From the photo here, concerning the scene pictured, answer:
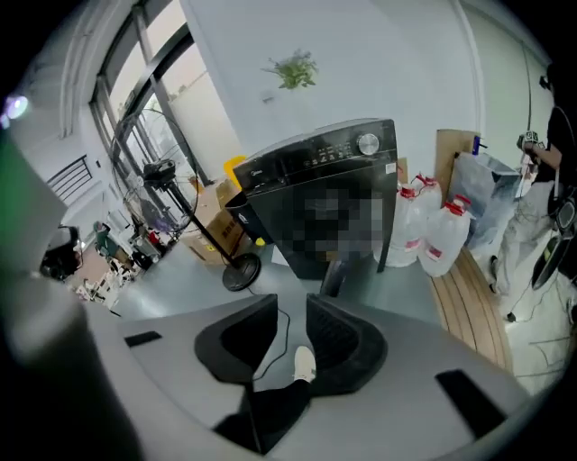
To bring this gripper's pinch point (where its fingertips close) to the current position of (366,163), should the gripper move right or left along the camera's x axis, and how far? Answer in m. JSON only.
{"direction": "right", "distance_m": 0.250}

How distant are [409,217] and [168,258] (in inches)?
130.09

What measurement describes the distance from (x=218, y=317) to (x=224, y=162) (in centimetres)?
184.0

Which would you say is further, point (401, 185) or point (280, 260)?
point (280, 260)

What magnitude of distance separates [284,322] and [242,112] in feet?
5.329

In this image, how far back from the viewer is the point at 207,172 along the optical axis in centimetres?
161.0

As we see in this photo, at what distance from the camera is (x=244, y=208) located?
112.5 centimetres

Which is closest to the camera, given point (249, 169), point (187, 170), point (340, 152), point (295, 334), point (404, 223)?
point (340, 152)

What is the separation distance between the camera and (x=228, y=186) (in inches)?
58.30

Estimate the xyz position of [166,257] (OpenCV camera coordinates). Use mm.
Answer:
(-2432, 540, 2093)

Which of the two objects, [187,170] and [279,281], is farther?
[187,170]

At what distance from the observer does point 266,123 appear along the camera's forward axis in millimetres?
933

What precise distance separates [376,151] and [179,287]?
85.89 inches

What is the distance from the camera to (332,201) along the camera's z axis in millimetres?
495

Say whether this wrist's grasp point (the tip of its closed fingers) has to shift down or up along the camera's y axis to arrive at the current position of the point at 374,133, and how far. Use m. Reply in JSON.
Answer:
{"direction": "up", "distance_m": 0.340}

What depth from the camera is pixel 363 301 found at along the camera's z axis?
2.367 feet

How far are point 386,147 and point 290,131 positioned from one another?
0.867m

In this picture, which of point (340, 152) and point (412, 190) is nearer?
point (340, 152)

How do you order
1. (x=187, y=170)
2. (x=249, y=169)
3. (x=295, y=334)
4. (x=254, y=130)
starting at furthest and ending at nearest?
(x=187, y=170), (x=254, y=130), (x=295, y=334), (x=249, y=169)

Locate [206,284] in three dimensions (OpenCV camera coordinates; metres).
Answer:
(-0.898, 0.577, 1.273)

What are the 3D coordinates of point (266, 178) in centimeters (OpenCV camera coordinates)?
(-9.0, -19.3, 48.5)

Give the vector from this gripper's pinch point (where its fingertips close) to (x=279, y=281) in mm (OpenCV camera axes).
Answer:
(-85, 352, 934)

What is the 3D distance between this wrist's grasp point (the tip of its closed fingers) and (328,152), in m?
0.422

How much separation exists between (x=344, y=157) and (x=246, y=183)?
37.5 centimetres

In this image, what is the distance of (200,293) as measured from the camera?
1199mm

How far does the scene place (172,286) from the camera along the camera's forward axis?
1.423m

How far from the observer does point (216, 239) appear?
1.256 metres
